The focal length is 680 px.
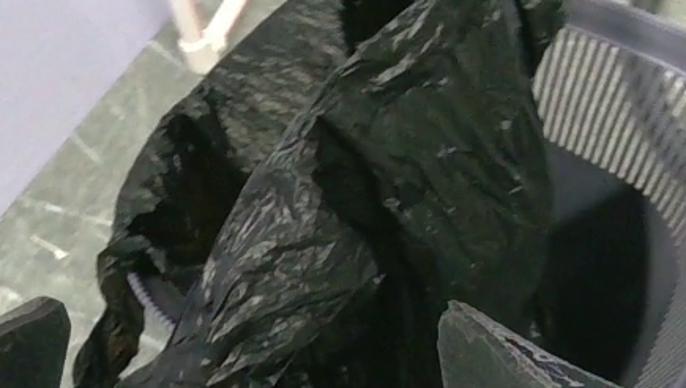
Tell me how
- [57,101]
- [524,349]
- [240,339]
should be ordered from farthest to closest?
[57,101] > [240,339] > [524,349]

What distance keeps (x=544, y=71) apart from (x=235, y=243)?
0.24 m

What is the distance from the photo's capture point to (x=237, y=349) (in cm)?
20.1

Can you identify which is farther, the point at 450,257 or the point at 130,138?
the point at 130,138

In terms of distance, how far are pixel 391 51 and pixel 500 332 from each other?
0.410 ft

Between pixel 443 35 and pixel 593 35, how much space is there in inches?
6.08

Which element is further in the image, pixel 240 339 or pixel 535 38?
pixel 535 38

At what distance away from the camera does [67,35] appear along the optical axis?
692mm

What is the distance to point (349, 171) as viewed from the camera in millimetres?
227

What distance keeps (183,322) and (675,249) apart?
0.28 m

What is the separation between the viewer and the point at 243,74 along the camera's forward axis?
1.124 feet

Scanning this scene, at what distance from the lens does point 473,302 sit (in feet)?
0.89

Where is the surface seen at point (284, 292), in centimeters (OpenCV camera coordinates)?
(-1.8, 3.0, 20.3)

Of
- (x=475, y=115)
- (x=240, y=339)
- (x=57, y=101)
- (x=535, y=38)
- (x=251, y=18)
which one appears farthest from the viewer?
(x=251, y=18)

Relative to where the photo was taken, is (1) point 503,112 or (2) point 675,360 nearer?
(1) point 503,112

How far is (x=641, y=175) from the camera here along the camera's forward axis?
387 mm

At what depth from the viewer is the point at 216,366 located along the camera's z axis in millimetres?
200

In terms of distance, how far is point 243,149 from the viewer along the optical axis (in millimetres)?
337

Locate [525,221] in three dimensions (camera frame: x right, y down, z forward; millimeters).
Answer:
(72, 11, 279)

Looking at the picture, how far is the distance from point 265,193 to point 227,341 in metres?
0.05

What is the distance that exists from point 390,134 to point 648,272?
0.22 metres

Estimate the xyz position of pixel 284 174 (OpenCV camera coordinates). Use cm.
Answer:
(-1.8, -0.6, 21.1)

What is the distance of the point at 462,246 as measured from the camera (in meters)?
0.26
